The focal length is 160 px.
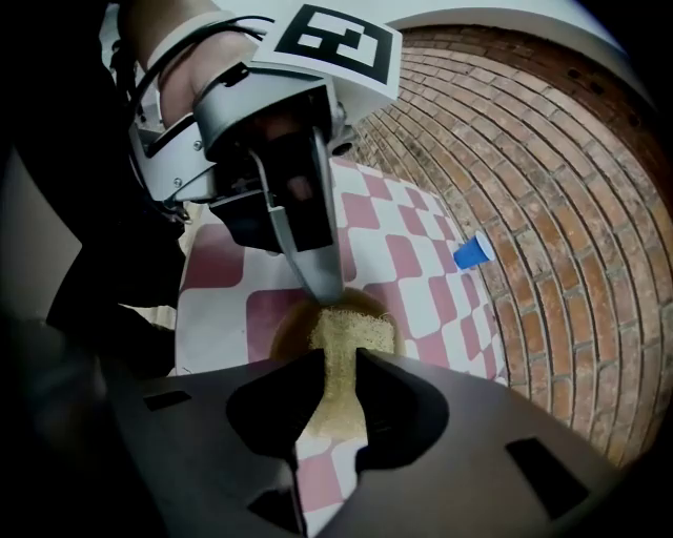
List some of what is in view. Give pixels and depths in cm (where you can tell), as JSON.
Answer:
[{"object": "bowl", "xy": [286, 332]}, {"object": "yellowish scrub sponge", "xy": [343, 338], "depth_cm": 12.2}]

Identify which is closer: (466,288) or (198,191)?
(198,191)

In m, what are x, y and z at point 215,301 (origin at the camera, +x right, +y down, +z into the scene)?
(-0.131, 0.032, 0.145)

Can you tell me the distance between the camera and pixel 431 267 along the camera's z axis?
0.960ft

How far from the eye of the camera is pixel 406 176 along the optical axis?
0.632 meters

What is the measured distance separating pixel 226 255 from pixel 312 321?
0.132 meters

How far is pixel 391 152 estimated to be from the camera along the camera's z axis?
2.306 ft

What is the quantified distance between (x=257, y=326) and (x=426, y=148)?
81.1 cm

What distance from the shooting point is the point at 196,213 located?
171mm

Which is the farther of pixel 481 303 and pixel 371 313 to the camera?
pixel 481 303

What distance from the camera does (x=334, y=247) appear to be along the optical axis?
0.091m

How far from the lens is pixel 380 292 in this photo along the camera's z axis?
22.2 cm

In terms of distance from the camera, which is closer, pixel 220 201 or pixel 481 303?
pixel 220 201

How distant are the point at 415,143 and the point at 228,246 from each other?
32.43 inches

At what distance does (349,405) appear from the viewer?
9.4cm

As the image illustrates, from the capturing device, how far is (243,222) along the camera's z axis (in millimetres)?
120

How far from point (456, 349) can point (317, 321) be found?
10.79 inches

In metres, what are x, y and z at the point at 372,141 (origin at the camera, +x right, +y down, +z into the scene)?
(0.229, -0.844, 0.847)
